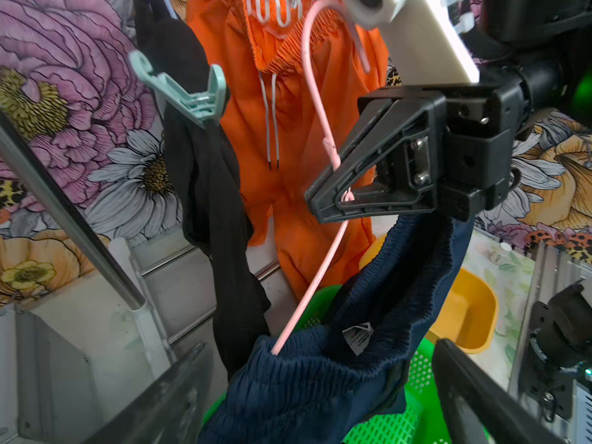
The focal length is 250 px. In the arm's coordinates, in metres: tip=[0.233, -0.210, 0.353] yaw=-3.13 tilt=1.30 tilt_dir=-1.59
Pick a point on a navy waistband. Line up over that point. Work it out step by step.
Navy waistband: pixel (325, 377)
Spot straight below the gripper: (316, 399)
Offset right in the picture ~ 0.004 m
Offset up in the picture ~ 0.008 m
Picture right, in the arm's axes = (cos(yaw), sin(yaw)) = (cos(-3.13), sin(-3.13)) = (-1.000, -0.012)
Picture up, in the arm's axes = (-sin(yaw), cos(yaw)) = (0.012, -1.000)
Move = offset right * picture right + offset up * picture up = 0.004 * (-1.000, -0.012) + 0.008 * (0.012, -1.000) = (-0.004, -0.008) m
New position = tip + move = (0.233, -0.210) + (-0.004, -0.008) = (0.229, -0.218) m
Distance to move = sqrt((-0.004)**2 + (-0.008)**2) = 0.009 m
Lined up before the move (within 0.02 m)? 0.009 < 0.02, so yes
